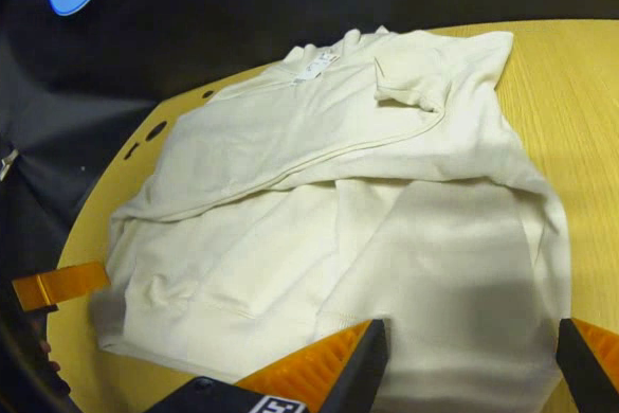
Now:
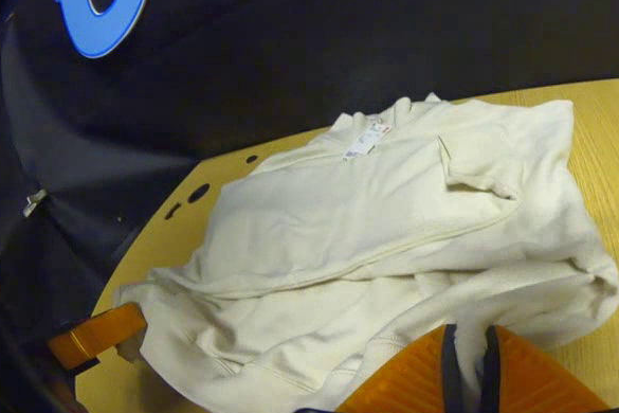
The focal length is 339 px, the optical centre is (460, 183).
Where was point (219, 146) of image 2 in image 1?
[179, 86]
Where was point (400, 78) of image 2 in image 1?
[355, 18]
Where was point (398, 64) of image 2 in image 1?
[353, 4]
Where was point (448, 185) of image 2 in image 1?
[378, 101]
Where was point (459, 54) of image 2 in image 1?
out of view
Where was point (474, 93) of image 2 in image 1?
[422, 27]
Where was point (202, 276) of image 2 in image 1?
[150, 202]
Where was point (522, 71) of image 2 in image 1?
[469, 10]
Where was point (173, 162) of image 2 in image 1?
[134, 105]
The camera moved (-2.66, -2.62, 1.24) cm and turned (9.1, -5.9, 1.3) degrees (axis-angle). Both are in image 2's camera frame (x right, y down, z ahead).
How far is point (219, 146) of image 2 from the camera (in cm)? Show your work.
In image 1: (179, 86)
Lens distortion: too large to triangulate
Depth by eye ~ 45.4 cm
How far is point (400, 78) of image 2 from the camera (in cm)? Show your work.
In image 1: (355, 18)
Lens distortion: too large to triangulate
Depth by eye ~ 37.6 cm
